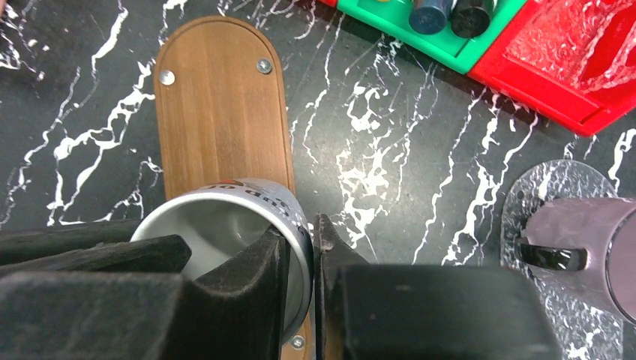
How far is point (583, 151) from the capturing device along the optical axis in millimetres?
304

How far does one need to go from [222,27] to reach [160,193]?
147 mm

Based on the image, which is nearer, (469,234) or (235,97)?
(235,97)

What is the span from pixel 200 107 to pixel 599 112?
0.317m

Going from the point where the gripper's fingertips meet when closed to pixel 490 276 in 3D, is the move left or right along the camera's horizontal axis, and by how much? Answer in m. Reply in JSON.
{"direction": "right", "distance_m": 0.026}

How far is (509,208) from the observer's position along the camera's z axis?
297 mm

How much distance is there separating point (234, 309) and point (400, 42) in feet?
0.972

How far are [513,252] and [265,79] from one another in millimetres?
268

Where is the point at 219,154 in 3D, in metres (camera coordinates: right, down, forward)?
(-0.078, -0.022, 0.255)

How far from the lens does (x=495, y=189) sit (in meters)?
0.297

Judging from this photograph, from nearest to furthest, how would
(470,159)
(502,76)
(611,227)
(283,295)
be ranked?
(283,295) < (611,227) < (502,76) < (470,159)

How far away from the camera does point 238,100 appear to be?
0.838ft

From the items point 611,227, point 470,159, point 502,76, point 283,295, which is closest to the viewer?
point 283,295

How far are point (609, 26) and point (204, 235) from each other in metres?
0.376

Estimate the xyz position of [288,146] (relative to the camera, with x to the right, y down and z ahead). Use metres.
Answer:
(-0.024, -0.029, 0.257)

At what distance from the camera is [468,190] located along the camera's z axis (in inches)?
11.64

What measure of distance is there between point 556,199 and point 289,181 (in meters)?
0.249

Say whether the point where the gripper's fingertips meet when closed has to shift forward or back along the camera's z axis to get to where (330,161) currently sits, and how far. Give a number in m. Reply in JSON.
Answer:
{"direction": "forward", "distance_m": 0.138}

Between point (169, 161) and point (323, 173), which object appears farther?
point (323, 173)

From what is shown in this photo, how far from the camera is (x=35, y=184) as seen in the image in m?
0.271

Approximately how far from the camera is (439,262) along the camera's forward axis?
0.294 meters

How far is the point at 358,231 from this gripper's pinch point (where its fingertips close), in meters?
0.149

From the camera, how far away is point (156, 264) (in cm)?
11.2

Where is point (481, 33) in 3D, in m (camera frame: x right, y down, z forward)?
(0.120, -0.110, 0.237)

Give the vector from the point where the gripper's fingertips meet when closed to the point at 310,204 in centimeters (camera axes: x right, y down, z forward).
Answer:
(0.1, 0.1, 13.7)

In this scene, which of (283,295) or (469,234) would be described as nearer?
(283,295)

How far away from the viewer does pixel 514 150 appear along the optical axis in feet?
0.980
